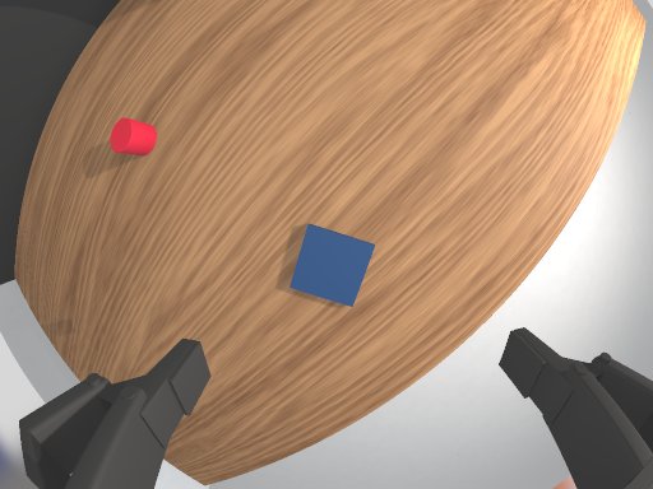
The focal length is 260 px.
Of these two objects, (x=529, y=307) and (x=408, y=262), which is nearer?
(x=408, y=262)

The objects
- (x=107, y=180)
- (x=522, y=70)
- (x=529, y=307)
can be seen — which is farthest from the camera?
(x=529, y=307)

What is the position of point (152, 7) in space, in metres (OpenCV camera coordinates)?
(-0.256, -0.350, 0.203)

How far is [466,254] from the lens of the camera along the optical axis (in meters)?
0.250

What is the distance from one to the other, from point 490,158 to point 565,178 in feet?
0.419

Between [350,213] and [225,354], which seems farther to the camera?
[225,354]

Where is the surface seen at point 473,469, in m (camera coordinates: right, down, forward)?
(1.030, 1.573, 1.120)

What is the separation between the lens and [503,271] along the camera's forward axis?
25.1 centimetres

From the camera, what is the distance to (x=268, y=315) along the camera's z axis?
0.907 ft

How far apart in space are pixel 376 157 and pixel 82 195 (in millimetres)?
418

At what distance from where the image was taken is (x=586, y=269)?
2.681 feet

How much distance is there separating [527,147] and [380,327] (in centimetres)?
27.0

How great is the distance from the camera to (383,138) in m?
0.233

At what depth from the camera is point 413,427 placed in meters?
1.025

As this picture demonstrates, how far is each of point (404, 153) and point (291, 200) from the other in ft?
0.396

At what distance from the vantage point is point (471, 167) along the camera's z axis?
23.2 centimetres

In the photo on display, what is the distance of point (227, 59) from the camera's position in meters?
0.223
